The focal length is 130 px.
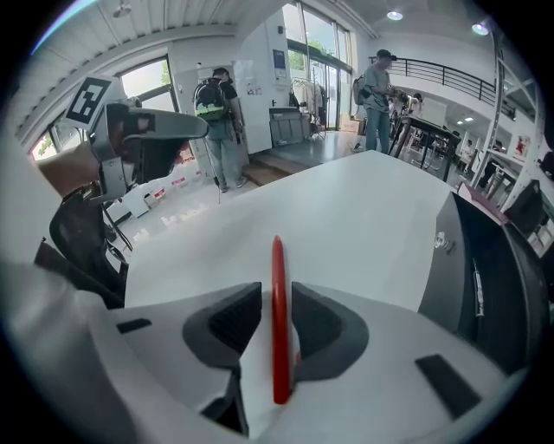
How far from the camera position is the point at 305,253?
138 millimetres

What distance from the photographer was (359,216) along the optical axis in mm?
171

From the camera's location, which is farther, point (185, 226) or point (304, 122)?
point (304, 122)

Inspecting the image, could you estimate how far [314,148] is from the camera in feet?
7.180

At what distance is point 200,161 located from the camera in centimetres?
183.6

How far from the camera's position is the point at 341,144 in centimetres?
240.8

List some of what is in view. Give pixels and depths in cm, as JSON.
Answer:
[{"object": "pen", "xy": [277, 296], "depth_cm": 10.7}]

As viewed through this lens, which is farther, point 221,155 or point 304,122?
point 304,122

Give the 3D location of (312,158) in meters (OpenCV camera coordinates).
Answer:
(0.533, -0.902, 1.794)

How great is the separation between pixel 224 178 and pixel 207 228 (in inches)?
69.44

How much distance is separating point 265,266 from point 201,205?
73.62 inches

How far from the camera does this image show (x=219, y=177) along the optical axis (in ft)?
5.395

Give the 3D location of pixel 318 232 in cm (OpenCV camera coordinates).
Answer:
(5.2, 1.7, 15.8)

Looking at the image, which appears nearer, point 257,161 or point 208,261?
point 208,261

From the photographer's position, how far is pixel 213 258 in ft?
0.464

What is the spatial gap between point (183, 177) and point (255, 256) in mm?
2542

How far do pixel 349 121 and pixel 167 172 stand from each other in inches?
217.86

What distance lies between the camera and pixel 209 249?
0.152 metres
